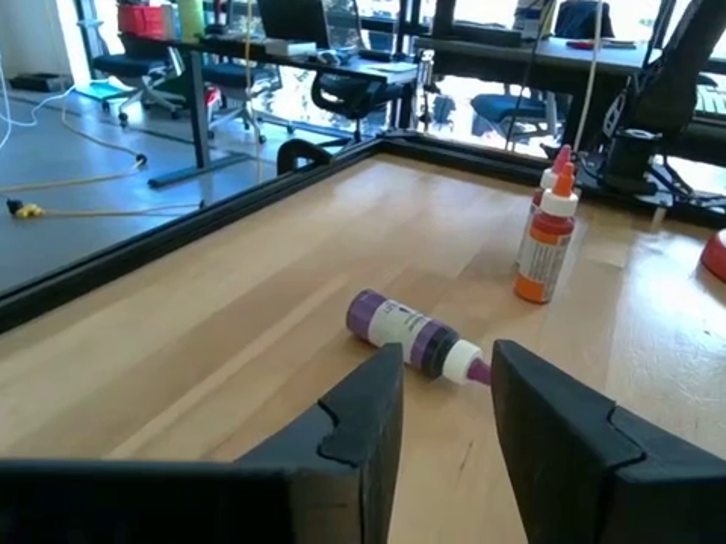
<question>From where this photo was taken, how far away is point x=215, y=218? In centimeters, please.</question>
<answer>Point x=215, y=218 sits about 51.3 centimeters away.</answer>
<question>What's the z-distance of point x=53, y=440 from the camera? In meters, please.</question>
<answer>Somewhere near 0.271 meters.</answer>
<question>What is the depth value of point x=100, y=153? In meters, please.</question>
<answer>It's about 3.300 meters away.</answer>
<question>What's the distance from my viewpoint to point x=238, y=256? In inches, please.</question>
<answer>Roughly 18.4 inches.</answer>
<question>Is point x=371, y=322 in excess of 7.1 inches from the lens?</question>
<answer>Yes</answer>
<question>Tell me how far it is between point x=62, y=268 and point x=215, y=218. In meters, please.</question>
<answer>About 0.155 meters.</answer>
